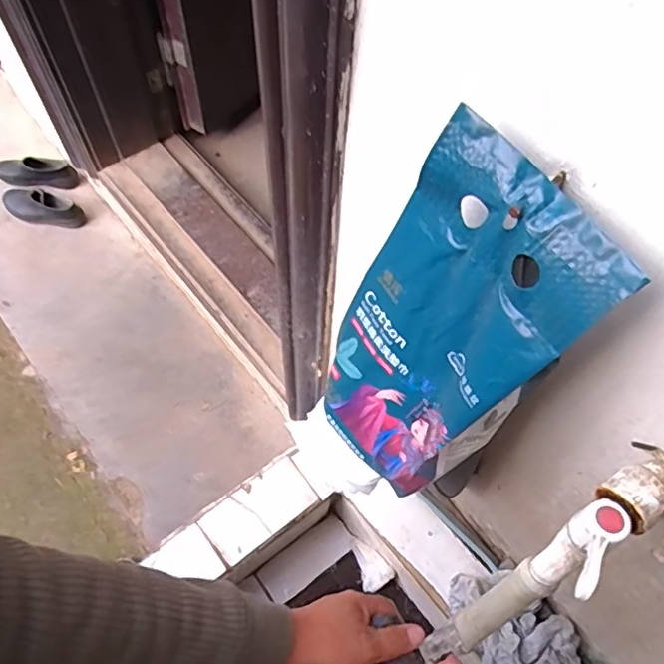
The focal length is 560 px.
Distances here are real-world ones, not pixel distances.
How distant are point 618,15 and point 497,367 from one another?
0.621 ft

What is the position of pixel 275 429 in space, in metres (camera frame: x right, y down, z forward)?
(-0.135, 0.233, 1.332)

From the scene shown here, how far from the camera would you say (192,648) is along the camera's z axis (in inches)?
14.54

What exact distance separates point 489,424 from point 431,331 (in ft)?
0.286

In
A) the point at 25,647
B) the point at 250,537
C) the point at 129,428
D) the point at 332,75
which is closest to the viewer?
the point at 25,647

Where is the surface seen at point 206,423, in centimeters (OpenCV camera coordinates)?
(-29.9, 21.9, 133.1)

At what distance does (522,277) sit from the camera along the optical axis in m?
0.321

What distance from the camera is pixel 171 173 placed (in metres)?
1.468

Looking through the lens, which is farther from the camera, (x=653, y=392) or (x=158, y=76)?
(x=158, y=76)

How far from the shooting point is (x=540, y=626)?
0.649 m

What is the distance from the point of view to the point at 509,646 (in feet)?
2.096

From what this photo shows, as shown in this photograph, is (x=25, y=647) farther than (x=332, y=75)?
No

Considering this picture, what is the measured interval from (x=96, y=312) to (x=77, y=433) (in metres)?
0.331

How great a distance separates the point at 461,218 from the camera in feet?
1.131

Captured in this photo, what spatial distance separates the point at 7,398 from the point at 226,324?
61.0cm

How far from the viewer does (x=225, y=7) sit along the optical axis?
4.342 feet

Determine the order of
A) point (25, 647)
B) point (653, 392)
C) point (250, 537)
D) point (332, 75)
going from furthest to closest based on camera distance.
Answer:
point (250, 537) > point (332, 75) > point (653, 392) > point (25, 647)

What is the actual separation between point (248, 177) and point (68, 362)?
685mm

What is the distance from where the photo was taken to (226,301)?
52.94 inches

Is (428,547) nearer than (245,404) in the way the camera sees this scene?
Yes

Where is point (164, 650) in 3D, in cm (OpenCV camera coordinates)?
(-10.9, 20.6, 35.6)

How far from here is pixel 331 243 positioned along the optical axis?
59.5 centimetres

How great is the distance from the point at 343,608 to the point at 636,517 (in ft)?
0.791
